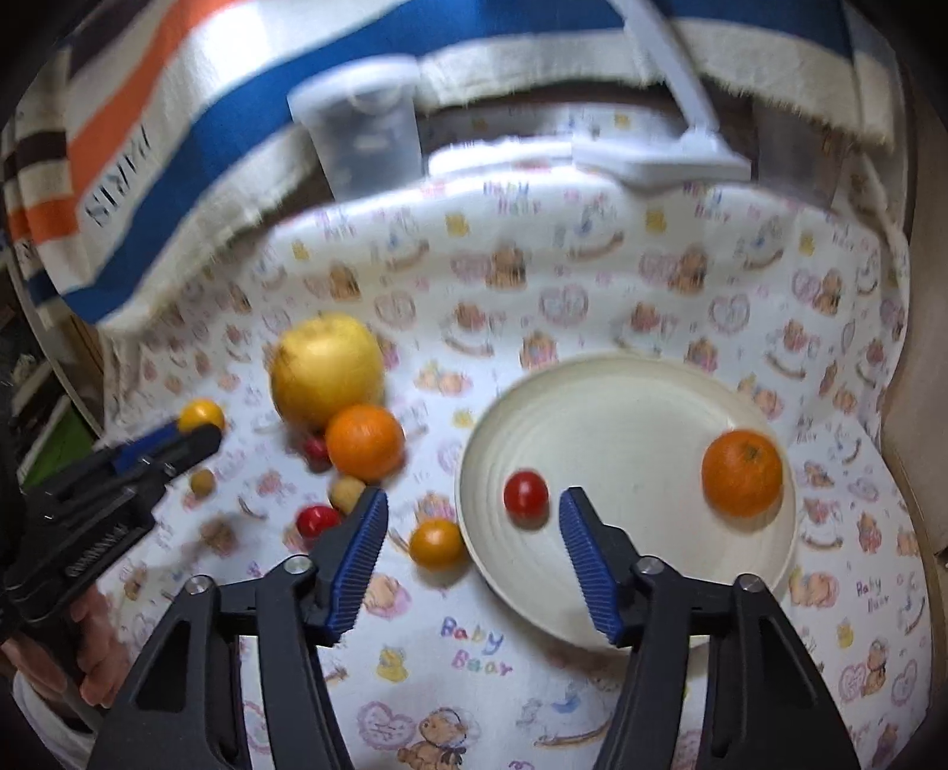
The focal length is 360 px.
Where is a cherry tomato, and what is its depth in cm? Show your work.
Location: (525, 490)
Edge pixels: (526, 469), (526, 517)
Apparent size = 517 - 469 = 48 px
Actual size ~ 2.5 cm
Depth = focal length * actual size / apparent size = 360 * 2.5 / 48 = 18.8 cm
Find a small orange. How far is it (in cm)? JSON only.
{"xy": [742, 466], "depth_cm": 14.6}
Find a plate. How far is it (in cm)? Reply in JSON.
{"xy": [623, 426], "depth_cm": 22.0}
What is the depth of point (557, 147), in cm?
22.3
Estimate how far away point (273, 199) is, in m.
0.226
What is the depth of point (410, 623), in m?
0.155
